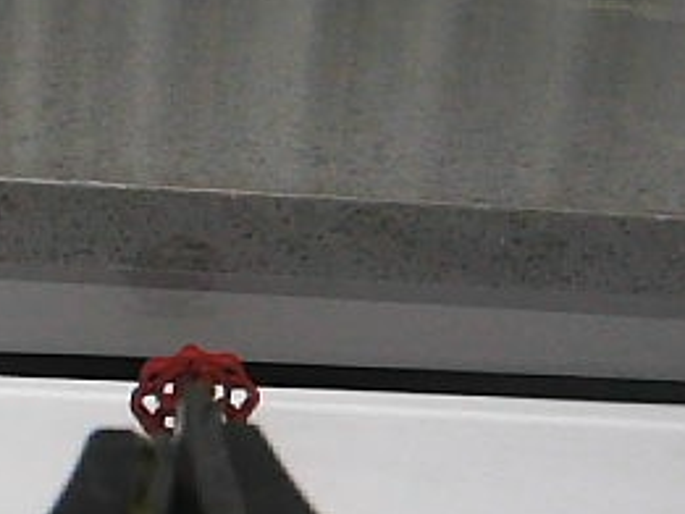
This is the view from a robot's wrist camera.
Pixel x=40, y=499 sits 0.489 m from the camera.
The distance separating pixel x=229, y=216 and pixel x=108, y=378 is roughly 0.099 m.
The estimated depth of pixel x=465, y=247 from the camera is 0.590 m.
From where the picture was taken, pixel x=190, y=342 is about 0.597 m away.
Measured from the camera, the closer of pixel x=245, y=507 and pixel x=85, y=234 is pixel x=245, y=507.
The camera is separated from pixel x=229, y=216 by 0.568 m.
